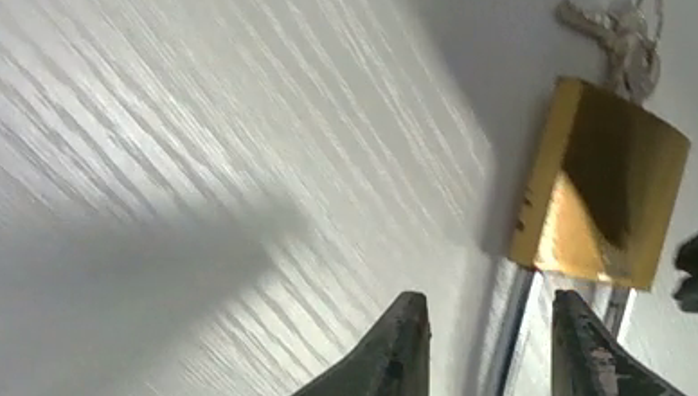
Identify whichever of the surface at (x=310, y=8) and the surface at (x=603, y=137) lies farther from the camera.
The surface at (x=603, y=137).

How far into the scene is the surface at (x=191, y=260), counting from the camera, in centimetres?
Approx. 15.0 cm.

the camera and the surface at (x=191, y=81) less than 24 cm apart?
Yes.

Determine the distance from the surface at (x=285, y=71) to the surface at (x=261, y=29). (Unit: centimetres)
Approx. 0.9 cm.

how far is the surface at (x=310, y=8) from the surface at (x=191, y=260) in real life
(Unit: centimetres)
Approx. 5.4 cm.

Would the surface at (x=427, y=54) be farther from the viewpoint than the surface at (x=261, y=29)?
Yes.

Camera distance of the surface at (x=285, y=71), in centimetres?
Approx. 15.6 cm.

